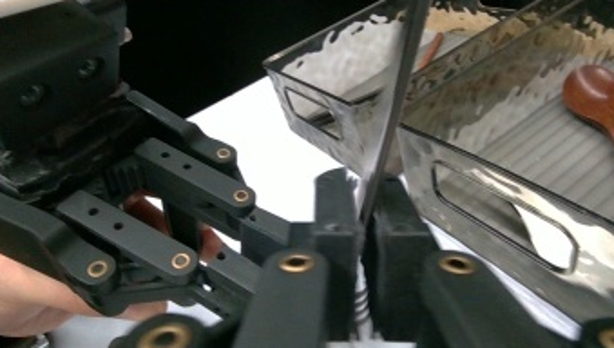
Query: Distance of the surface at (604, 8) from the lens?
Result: Somewhere near 30.9 cm.
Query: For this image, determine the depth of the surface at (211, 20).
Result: I'd estimate 79.3 cm.
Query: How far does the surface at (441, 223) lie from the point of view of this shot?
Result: 25.4 cm, roughly.
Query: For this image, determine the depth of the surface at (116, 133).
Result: The camera is 15.0 cm from the surface at (116, 133).
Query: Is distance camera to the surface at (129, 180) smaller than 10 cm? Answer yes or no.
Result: no
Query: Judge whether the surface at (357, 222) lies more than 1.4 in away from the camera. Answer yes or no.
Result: yes
